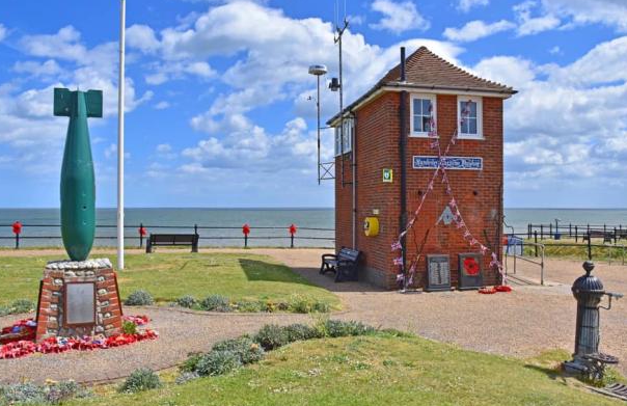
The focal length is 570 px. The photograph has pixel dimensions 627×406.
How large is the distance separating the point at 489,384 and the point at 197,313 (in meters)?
5.98

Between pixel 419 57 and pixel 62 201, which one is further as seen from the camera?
pixel 419 57

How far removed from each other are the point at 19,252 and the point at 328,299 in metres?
15.8

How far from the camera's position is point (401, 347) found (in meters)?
6.98

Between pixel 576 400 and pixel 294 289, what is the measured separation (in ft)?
25.7

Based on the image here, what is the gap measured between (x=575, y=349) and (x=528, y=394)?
1.86 metres

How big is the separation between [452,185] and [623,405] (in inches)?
342

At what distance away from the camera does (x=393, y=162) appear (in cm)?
1352

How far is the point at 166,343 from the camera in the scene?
8008 mm

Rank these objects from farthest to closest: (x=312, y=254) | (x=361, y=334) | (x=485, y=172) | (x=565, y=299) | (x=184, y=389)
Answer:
(x=312, y=254), (x=485, y=172), (x=565, y=299), (x=361, y=334), (x=184, y=389)

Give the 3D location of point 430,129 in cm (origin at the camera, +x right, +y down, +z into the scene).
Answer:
(282, -178, 1377)

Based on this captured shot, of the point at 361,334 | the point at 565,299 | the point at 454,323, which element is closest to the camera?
the point at 361,334

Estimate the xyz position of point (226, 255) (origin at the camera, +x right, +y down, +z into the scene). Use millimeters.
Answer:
(-3193, 1951, 20999)

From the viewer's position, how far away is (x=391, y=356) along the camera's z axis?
21.2 ft

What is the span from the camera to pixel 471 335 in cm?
869

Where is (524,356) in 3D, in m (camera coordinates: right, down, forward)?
(2.78, 2.02, 7.51)

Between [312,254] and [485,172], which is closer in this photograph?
[485,172]

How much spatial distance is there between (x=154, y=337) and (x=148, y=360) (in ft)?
3.85

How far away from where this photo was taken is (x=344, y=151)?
17.4 metres

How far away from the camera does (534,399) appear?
5120 millimetres

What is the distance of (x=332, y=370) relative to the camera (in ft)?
19.3

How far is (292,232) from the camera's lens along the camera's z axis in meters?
26.5
